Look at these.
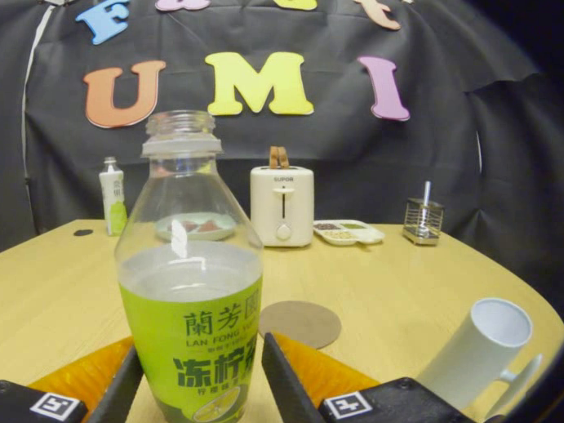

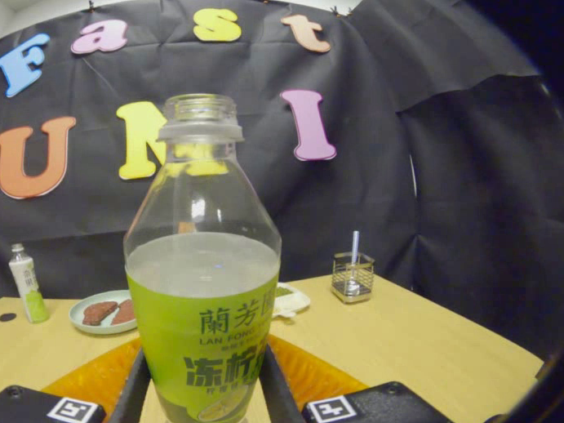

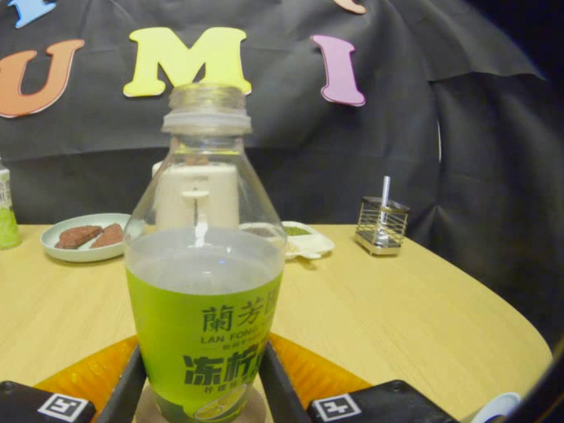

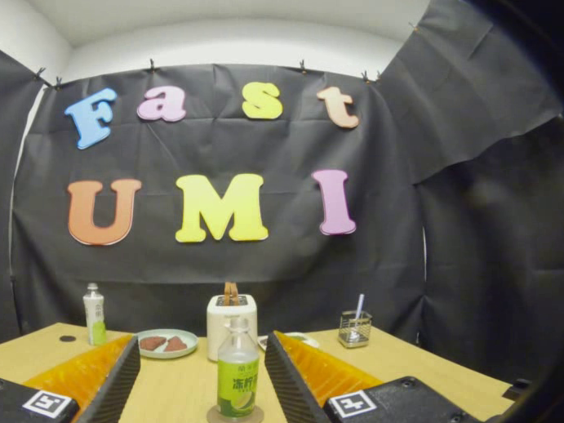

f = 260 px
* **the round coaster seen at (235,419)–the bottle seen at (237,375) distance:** 106 millimetres
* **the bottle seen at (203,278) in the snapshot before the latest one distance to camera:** 73 millimetres
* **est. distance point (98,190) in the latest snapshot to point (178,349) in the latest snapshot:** 718 millimetres
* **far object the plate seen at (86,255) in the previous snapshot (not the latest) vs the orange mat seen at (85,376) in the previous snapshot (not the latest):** The plate
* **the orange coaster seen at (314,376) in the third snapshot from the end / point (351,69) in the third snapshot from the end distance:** 1162 millimetres
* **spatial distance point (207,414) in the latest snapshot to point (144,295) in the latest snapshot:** 607 millimetres
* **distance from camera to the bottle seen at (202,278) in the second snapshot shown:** 74 millimetres
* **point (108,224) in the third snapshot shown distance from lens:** 451 millimetres
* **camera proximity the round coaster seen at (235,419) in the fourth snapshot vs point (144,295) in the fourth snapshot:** The round coaster seen at (235,419) in the fourth snapshot
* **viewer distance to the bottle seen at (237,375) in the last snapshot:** 281 millimetres
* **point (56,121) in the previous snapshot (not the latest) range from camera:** 435 millimetres
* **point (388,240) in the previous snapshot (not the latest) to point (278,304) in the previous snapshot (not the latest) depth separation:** 190 millimetres
